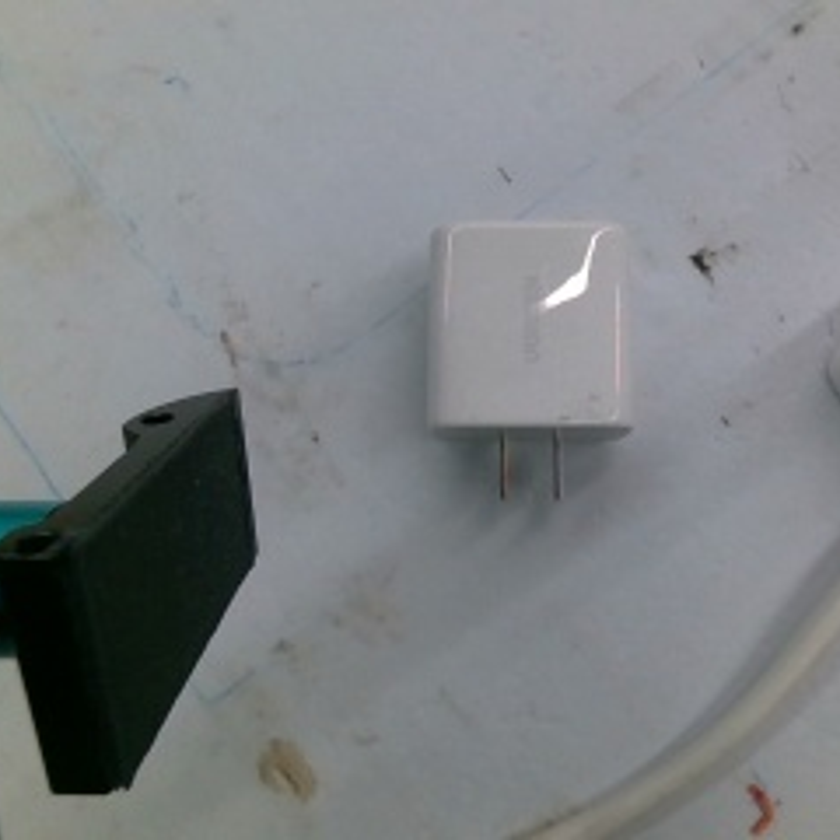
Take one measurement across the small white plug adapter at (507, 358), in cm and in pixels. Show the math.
Actual size: about 4.4 cm
Opposite edges: (428, 358), (624, 358)
Size in the image = 624 - 428 = 196 px
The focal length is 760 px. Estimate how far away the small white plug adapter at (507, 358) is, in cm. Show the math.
Depth = focal length * actual size / size in the image = 760 * 4.4 / 196 = 17.1 cm
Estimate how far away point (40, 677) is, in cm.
6.8
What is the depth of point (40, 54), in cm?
21.5
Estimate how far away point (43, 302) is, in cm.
20.3
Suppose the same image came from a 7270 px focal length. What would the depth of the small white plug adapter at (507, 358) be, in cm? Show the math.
Depth = focal length * actual size / size in the image = 7270 * 4.4 / 196 = 163.2 cm
